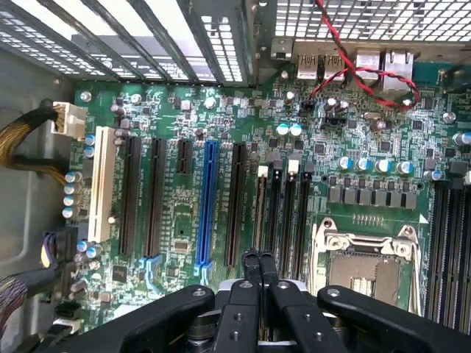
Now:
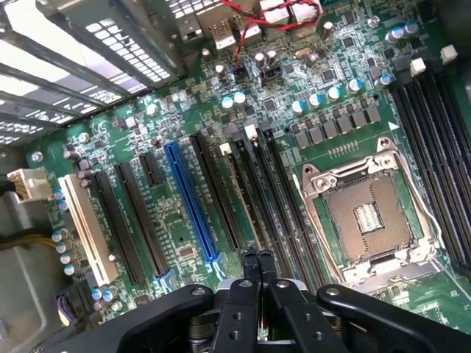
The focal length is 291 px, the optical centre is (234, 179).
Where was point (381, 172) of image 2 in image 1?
[393, 257]
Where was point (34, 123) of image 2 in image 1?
[98, 67]
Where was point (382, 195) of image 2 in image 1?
[384, 277]
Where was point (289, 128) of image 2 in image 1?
[327, 178]
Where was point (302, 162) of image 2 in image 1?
[325, 214]
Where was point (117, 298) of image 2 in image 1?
[98, 258]
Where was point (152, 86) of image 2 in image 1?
[221, 82]
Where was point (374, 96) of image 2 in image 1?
[418, 185]
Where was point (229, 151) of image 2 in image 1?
[265, 174]
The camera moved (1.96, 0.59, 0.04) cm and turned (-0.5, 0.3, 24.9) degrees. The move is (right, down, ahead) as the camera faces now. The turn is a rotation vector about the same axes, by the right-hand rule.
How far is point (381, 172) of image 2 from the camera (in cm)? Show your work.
Match in image 1: (393, 257)
Lens distortion: small
With the camera's turn undone = (393, 257) rotated by (0.5, -0.3, -24.9) degrees = (408, 181)
Shift in x = 408 - 381 = 27 px
Pixels from centre = 408 - 234 = 174 px
Depth = (focal length × move right - pixels from centre × move ahead) / shift = (291 × 1.96 - 174 × 0.04) / 27 = (570.36 - 6.96) / 27 = 563.4 / 27 = 20.9 cm
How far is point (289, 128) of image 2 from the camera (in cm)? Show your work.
Match in image 1: (327, 178)
Lens distortion: small
With the camera's turn undone = (327, 178) rotated by (0.5, -0.3, -24.9) degrees = (316, 137)
Shift in x = 316 - 289 = 27 px
Pixels from centre = 316 - 234 = 82 px
Depth = (focal length × move right - pixels from centre × move ahead) / shift = (291 × 1.96 - 82 × 0.04) / 27 = (570.36 - 3.28) / 27 = 567.08 / 27 = 21.0 cm
